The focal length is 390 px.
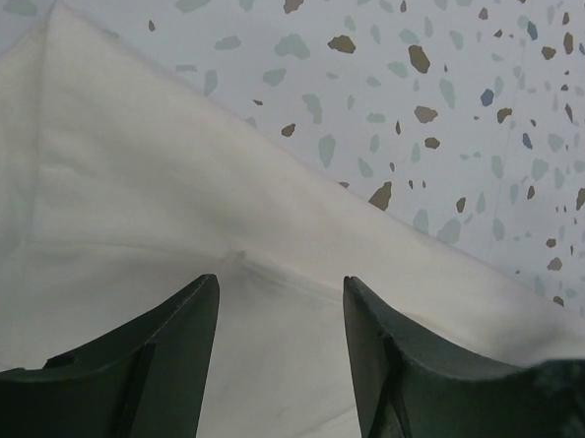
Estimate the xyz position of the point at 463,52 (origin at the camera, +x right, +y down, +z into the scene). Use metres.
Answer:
(0.127, -0.124, 0.281)

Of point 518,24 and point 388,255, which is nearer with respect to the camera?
point 388,255

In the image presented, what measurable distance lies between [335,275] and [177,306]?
0.143 metres

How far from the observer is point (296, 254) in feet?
0.746

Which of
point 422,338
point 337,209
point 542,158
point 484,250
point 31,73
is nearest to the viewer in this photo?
point 422,338

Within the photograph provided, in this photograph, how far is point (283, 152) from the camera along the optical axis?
8.78 inches

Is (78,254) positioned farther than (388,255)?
No

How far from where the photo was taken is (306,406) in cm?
23.3

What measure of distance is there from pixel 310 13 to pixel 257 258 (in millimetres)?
149

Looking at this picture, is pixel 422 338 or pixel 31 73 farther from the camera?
pixel 31 73

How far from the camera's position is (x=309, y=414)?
0.767ft

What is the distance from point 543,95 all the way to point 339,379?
0.288 m

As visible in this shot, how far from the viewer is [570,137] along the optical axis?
0.336 meters

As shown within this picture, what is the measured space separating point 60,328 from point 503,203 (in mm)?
310

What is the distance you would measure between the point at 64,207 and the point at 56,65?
0.065 m

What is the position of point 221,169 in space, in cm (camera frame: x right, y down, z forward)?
(-3.9, -2.7, 20.9)

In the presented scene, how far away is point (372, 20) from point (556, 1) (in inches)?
7.91

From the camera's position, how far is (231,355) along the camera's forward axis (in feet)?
0.700

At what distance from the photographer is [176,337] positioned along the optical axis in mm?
97

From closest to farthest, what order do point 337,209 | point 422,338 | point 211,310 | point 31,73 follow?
1. point 422,338
2. point 211,310
3. point 31,73
4. point 337,209

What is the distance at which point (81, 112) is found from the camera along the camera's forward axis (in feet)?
0.595

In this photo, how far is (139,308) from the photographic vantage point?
0.194m

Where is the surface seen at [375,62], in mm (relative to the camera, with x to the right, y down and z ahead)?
(54, -102, 249)
